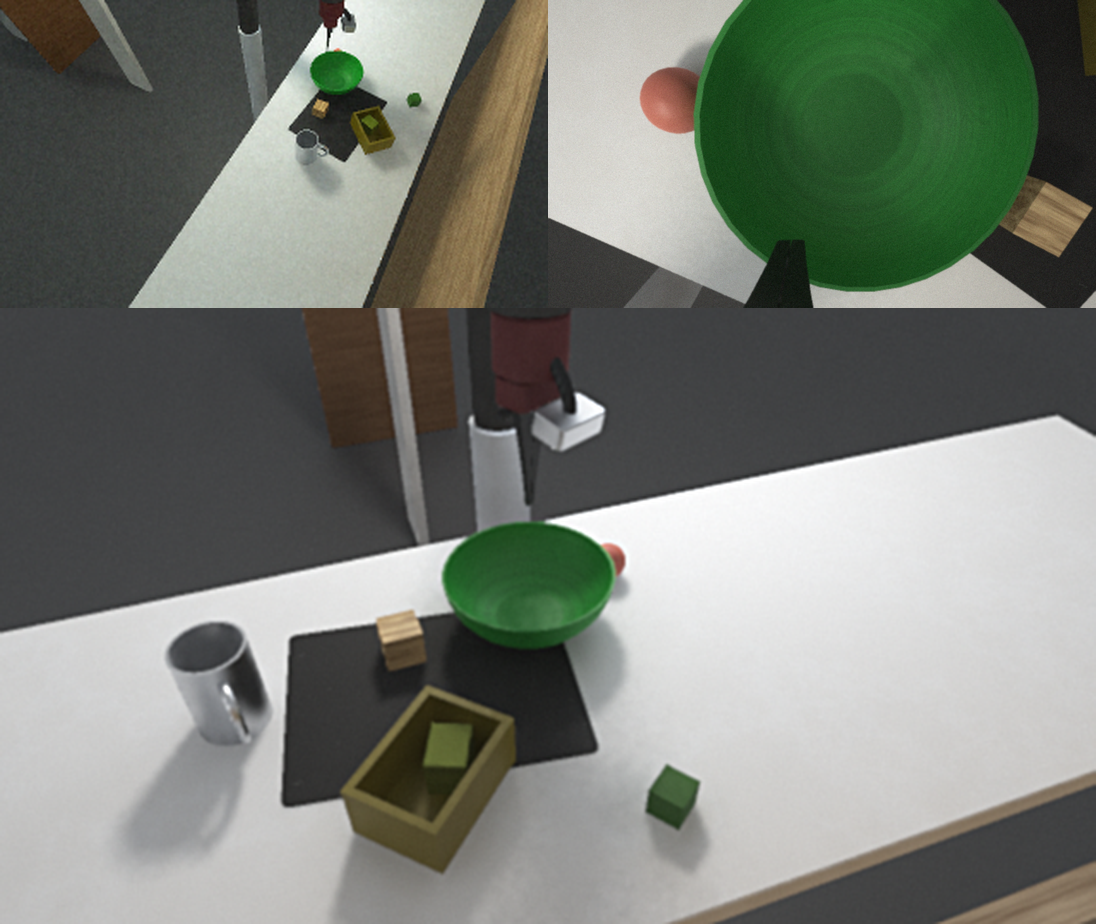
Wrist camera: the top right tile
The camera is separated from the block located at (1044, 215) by 199 millimetres.
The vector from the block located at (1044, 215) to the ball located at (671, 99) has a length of 253 millimetres.
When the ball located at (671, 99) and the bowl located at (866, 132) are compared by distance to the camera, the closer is the ball.
